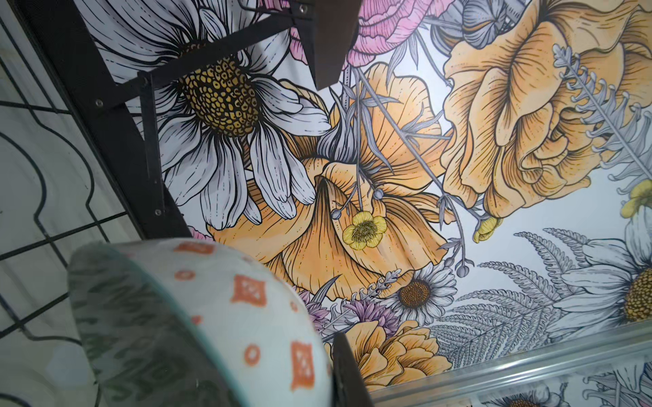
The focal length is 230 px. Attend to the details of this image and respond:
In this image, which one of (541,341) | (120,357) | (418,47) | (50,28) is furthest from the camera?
(541,341)

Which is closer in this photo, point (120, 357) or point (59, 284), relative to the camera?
point (120, 357)

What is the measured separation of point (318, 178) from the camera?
12.17 inches

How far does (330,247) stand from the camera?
34.6cm

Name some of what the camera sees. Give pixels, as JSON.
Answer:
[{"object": "grey-green bowl", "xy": [197, 309]}]

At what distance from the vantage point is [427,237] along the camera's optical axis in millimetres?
346

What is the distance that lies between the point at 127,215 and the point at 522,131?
46.8cm

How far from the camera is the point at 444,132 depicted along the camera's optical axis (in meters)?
0.29

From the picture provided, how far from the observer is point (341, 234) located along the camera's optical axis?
339 millimetres

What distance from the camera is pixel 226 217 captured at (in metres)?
0.33

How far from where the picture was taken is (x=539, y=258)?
1.200 ft

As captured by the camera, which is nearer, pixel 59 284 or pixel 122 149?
pixel 59 284

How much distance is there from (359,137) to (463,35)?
154 millimetres

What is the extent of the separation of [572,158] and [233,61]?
0.46 m

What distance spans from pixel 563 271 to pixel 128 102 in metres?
0.67

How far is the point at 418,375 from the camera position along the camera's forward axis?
449mm

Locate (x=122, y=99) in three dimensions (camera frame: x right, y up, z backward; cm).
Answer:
(-16.4, 9.1, -19.0)

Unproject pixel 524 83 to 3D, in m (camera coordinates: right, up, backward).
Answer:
(0.250, 0.152, -0.279)
